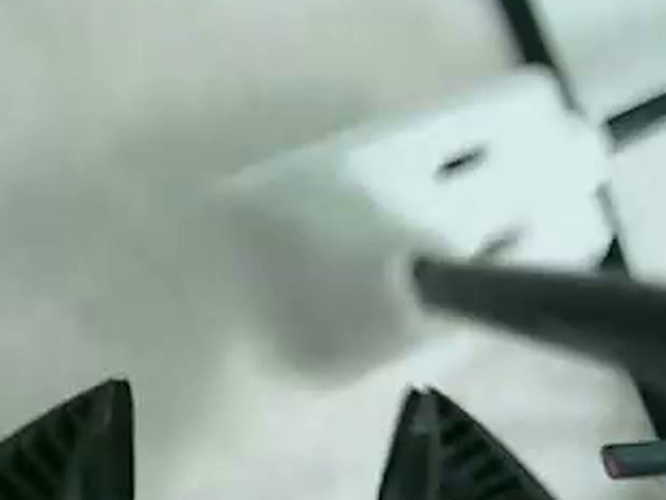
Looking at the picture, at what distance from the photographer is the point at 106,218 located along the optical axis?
14.4 cm

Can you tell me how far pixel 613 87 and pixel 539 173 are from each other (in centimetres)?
2.3

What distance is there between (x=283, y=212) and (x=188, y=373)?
2.9 cm

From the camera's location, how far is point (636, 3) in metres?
0.165

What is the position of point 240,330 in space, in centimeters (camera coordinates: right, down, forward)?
(-1.4, 1.2, 14.8)

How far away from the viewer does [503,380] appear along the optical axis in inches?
6.21

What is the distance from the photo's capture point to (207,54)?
0.487 ft

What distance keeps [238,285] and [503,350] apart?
4.4 cm

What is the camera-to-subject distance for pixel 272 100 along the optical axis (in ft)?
0.494

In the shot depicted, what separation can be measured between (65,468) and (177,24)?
0.237 feet

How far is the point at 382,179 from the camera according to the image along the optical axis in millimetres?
141

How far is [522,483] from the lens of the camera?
11.0cm

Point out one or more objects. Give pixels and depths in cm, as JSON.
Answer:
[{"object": "blurred white socket block", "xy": [436, 199], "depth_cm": 14.3}]

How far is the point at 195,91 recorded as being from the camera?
0.148 m

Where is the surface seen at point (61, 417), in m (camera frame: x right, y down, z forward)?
(-0.033, 0.020, 0.114)
